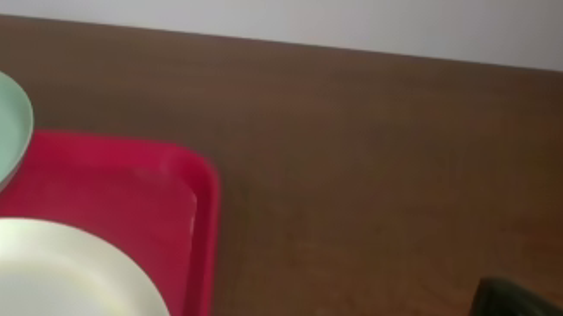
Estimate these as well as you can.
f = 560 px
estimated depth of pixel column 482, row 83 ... 60.2 centimetres
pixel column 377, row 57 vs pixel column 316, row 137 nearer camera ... Pixel column 316, row 137
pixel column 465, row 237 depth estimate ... 39.6 centimetres
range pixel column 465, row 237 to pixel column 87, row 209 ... 24.8 centimetres
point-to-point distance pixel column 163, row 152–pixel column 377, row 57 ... 31.7 centimetres
